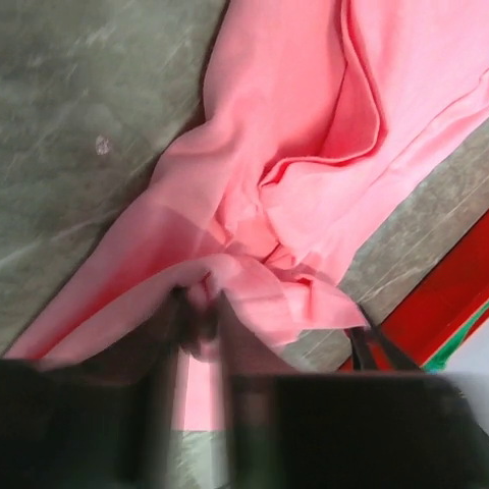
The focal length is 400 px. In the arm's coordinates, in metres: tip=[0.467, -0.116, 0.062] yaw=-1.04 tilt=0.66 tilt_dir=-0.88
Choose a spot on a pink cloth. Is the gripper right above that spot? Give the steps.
Pink cloth: at (336, 101)
Going straight down, the gripper lands at: (199, 292)
Gap right in the image ~ 0.111 m
Gap up in the image ~ 0.030 m
Image right, in the arm's axes = (cos(yaw), sin(yaw)) = (cos(-1.04), sin(-1.04)) = (0.506, -0.862)
Image up, in the arm's axes = (-sin(yaw), cos(yaw)) = (0.862, 0.506)
Move = gap right * image right + gap up * image up = 0.111 * (0.506, -0.862) + 0.030 * (0.862, 0.506) = (0.082, -0.081) m
Goal = tip + move = (0.467, -0.116) + (0.082, -0.081) = (0.549, -0.197) m
Distance to move = sqrt(0.082**2 + (-0.081)**2) = 0.115 m
Lined up (within 0.02 m)? 0.115 >= 0.02, so no
